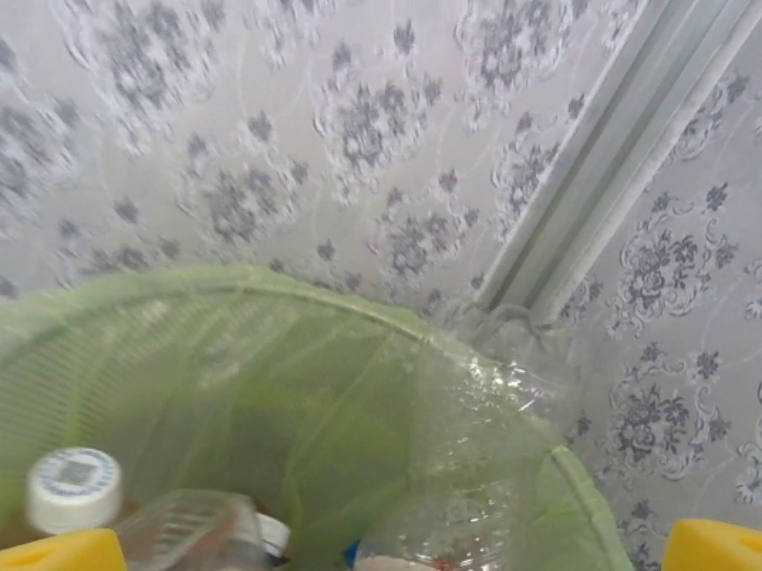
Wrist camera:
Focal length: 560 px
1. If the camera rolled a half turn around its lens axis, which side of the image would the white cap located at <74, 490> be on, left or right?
Right
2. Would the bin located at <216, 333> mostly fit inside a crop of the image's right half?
No
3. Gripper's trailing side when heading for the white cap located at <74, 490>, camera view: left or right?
Right
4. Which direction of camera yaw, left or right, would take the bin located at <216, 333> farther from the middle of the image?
Right
